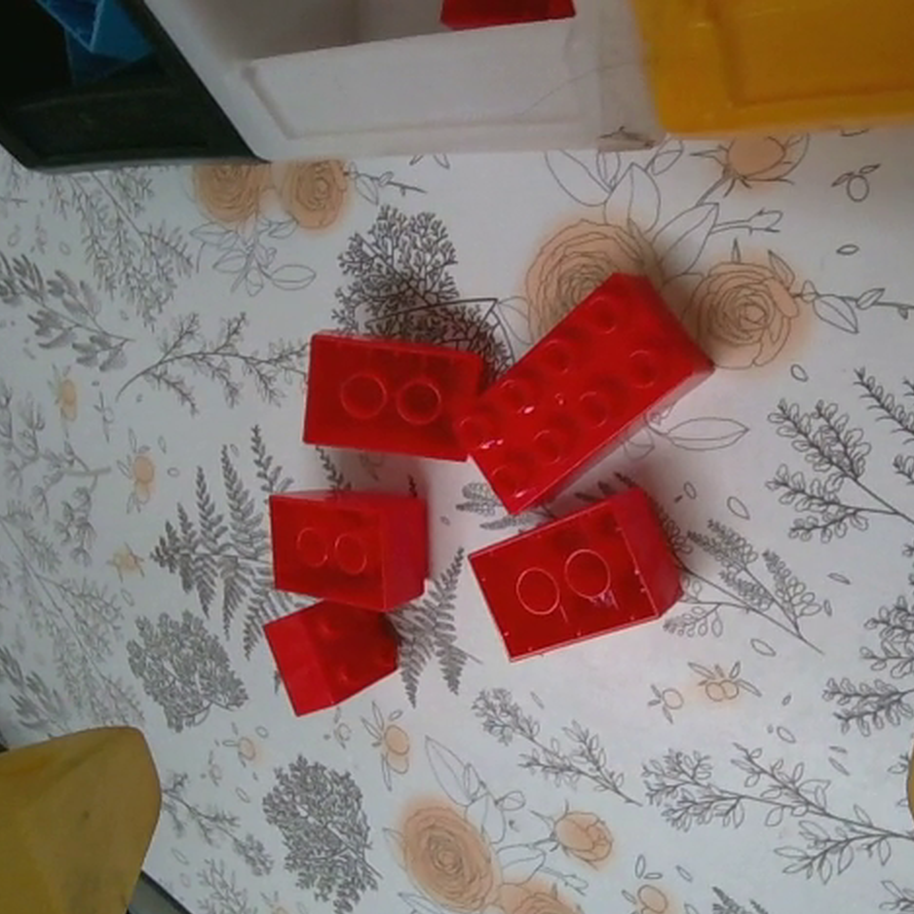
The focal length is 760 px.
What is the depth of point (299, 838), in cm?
29.8
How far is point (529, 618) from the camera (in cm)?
20.4
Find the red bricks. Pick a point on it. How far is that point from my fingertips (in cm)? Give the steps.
Where the fingertips would meet: pixel (533, 757), depth ≈ 9.3 cm
Red bricks: pixel (573, 573), depth ≈ 19.7 cm
Ahead = object depth − fingertip depth = 19.7 − 9.3 = 10.4 cm
Right of the fingertips ≈ 1.2 cm
Down from the fingertips ≈ -0.8 cm
Total distance = √(ahead² + right² + down²) = √(10.4² + 1.2² + (-0.8)²) = 10.5 cm
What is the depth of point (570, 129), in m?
0.170
